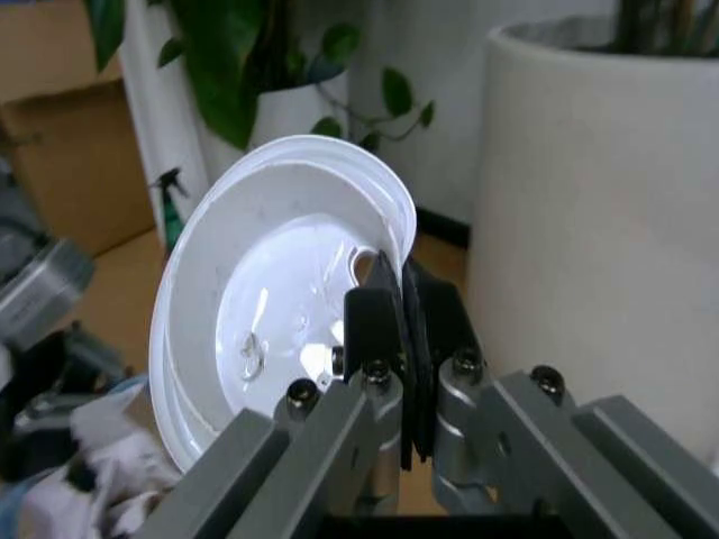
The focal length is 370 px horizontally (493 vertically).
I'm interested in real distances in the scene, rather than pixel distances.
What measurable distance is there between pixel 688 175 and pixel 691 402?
0.205m

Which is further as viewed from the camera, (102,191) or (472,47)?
(102,191)

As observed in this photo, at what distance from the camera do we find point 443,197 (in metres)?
1.115

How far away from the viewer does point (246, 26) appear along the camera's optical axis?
1.876 feet

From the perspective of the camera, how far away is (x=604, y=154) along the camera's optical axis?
333 mm

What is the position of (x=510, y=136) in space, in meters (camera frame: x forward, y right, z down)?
(0.419, 0.177, -0.119)

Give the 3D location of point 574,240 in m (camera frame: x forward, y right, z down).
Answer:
(0.377, 0.226, -0.026)

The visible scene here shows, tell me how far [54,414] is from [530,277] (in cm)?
45.6

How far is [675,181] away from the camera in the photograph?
0.309 m

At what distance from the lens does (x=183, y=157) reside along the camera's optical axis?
3.575ft

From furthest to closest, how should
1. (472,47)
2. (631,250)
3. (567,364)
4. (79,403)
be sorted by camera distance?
(472,47), (567,364), (631,250), (79,403)

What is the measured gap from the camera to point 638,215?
1.092 ft

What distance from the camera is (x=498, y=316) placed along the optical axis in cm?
50.1

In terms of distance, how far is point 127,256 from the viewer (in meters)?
1.197

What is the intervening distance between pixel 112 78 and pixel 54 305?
1.087 m

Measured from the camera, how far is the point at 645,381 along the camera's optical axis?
391mm

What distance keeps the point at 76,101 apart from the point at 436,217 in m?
1.102

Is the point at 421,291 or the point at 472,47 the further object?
the point at 472,47

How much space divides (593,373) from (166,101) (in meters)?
1.123

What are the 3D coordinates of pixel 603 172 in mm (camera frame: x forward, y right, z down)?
(338, 230, -72)

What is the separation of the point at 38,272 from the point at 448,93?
0.966 m

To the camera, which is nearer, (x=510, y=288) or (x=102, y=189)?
(x=510, y=288)

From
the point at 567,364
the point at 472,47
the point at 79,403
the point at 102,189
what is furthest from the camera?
the point at 102,189
